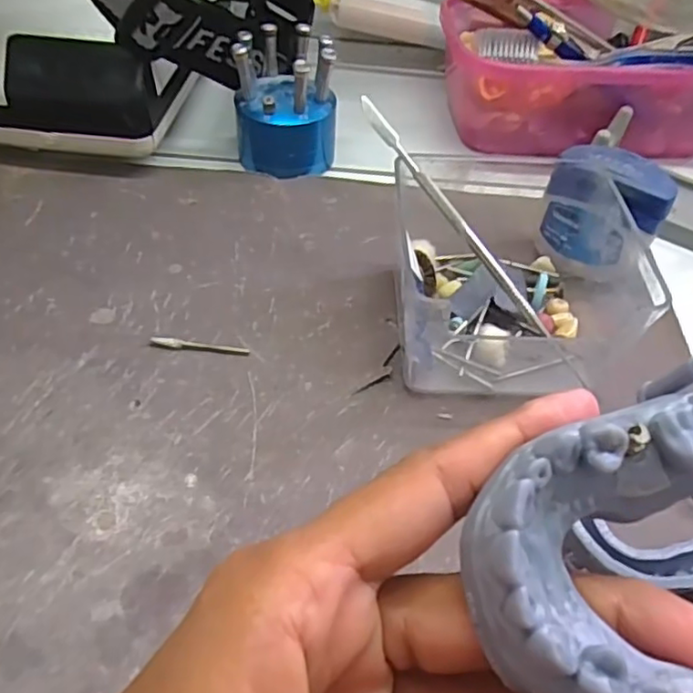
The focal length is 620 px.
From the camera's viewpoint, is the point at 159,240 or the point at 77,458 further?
the point at 159,240

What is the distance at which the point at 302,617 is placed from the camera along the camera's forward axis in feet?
0.375

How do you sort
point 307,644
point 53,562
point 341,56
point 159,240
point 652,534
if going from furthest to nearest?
point 341,56 > point 159,240 > point 652,534 > point 53,562 > point 307,644

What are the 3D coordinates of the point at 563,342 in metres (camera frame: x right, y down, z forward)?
(0.098, -0.002, 0.282)

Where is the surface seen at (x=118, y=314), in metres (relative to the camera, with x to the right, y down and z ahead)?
(-0.105, -0.015, 0.288)

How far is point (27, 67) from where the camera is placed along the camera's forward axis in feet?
1.071

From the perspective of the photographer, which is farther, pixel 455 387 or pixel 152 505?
pixel 455 387

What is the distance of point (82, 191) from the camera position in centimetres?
34.9

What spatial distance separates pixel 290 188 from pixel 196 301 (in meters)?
0.100

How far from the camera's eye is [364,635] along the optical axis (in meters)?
0.124

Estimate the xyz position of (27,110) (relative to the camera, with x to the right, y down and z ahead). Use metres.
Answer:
(-0.172, -0.127, 0.336)

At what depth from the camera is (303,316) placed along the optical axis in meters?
0.293

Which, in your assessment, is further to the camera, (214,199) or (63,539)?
(214,199)

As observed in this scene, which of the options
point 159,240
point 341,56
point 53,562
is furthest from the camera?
point 341,56

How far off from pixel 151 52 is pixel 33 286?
5.35 inches

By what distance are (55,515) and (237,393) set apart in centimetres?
8.1

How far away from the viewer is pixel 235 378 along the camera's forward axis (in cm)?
26.7

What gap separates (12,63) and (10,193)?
0.067m

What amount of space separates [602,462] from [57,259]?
0.926 ft

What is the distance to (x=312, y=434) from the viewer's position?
0.823 ft

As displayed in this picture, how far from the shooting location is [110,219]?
0.333 meters

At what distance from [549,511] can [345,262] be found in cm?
21.9

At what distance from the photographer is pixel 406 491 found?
0.128 m
